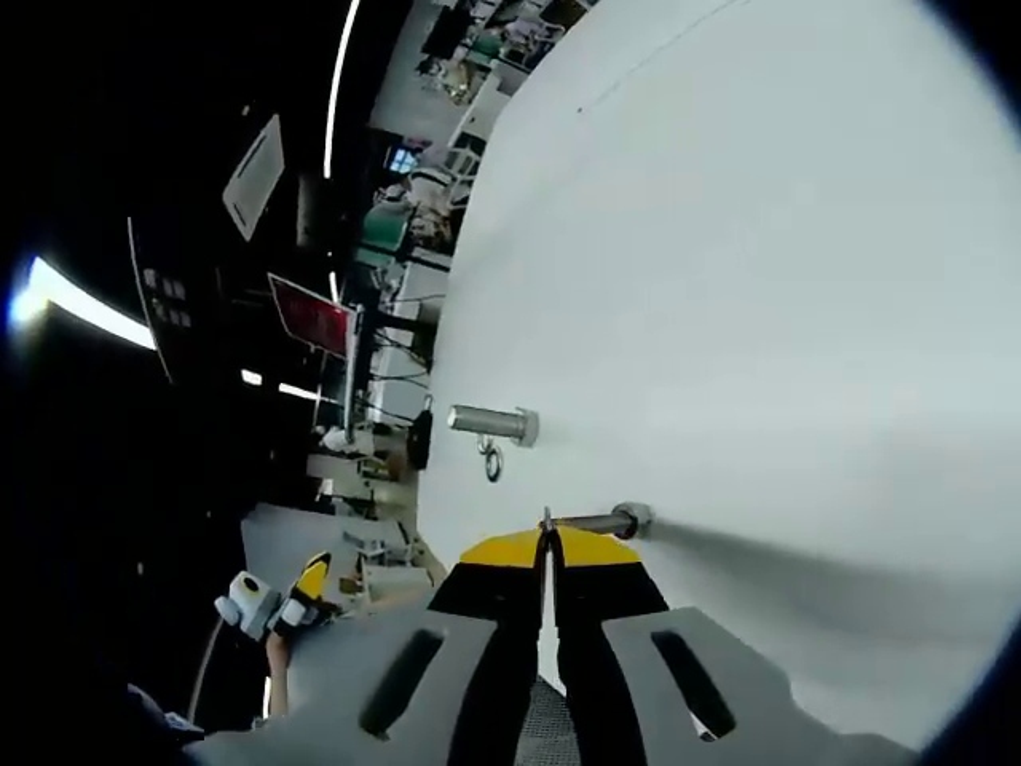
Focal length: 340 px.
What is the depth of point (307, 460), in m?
4.076
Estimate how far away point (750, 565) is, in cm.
10.2
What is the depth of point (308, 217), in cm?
197.5
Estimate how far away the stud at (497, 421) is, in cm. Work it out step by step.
Physical size: about 7.1 cm
Opposite edges: (450, 411), (537, 431)
Size in pixels = sqrt((537 - 450)^2 + (431 - 411)^2) = 89 px
Depth = focal length * physical size / size in pixels = 340 * 7.1 / 89 = 27.1 cm
